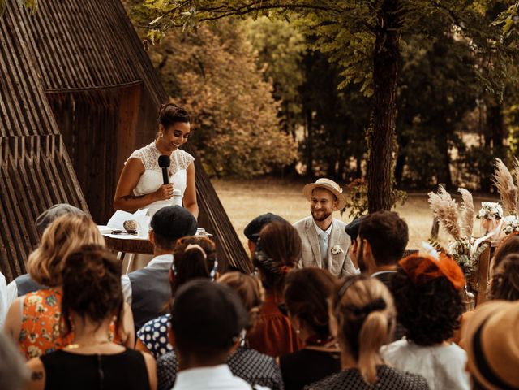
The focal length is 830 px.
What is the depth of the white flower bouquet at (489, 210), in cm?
973.4
